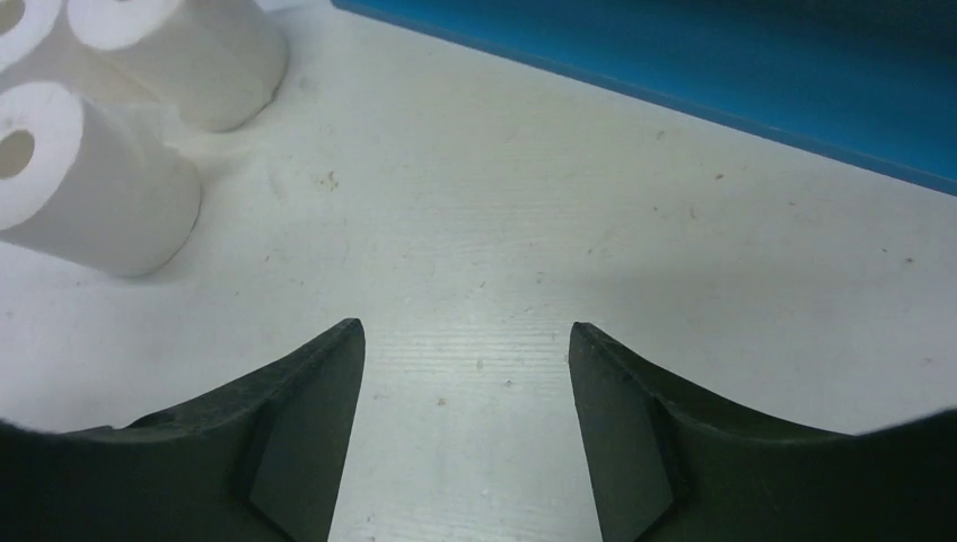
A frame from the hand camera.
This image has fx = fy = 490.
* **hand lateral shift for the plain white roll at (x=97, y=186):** 240 millimetres to the left.
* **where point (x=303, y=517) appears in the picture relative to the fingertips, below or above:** Below.
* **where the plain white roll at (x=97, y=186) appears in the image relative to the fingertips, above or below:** Above.
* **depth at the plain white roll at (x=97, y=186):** 313 millimetres.
